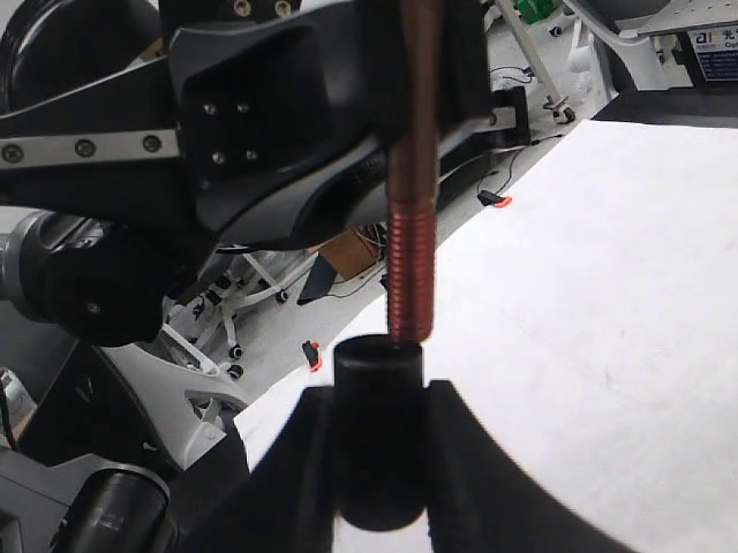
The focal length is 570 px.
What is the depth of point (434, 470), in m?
0.092
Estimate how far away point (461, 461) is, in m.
0.084
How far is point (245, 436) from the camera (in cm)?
65.6
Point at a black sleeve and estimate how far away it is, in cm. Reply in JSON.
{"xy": [378, 448], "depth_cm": 10.2}
